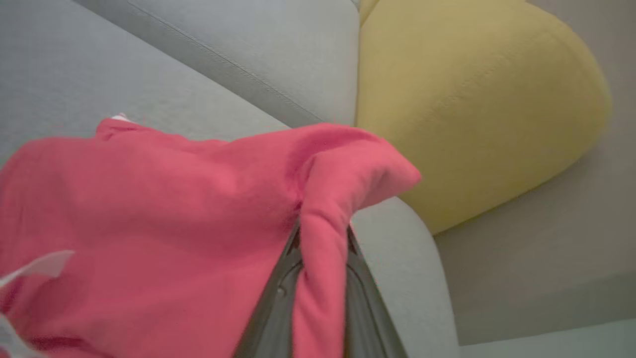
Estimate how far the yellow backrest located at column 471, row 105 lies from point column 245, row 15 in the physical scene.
Estimated: 46.3 cm.
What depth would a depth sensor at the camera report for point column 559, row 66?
It's roughly 34.2 cm from the lens.
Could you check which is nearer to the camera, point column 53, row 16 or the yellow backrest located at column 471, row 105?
Point column 53, row 16, it seems.
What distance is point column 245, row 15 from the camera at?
Looks like 49.0 cm.
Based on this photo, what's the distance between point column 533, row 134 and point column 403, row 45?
Estimated: 30.6 cm.
